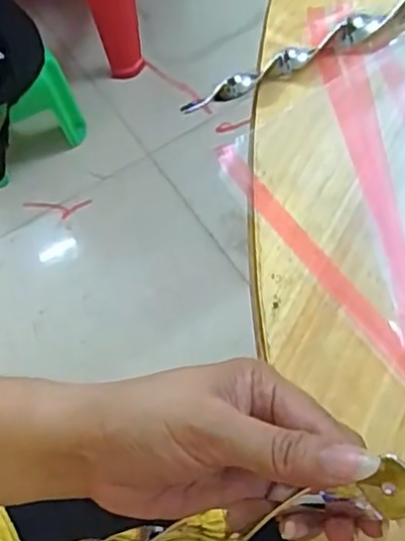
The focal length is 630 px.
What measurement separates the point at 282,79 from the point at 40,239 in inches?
37.18

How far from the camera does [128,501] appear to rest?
0.787 feet

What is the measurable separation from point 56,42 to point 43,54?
0.805 feet

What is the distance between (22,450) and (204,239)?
100.9 cm

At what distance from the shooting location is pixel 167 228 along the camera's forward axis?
1.25m

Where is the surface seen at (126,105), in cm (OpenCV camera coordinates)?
(-15.9, -33.5, 141.3)

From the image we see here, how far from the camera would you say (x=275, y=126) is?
362 millimetres

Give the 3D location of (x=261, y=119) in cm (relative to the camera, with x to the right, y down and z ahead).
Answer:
(3.3, -7.9, 36.4)

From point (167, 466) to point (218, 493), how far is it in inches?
1.66

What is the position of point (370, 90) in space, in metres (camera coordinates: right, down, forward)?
(0.095, -0.098, 0.376)

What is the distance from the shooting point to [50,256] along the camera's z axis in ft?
4.13

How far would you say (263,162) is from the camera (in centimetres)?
34.9

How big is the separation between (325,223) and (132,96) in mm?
1153

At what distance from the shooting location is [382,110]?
36.9 cm

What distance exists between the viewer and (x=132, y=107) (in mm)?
1411

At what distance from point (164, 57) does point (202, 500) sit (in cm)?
133.0

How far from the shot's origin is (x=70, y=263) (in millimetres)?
1263

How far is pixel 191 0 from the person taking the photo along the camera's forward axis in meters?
1.49
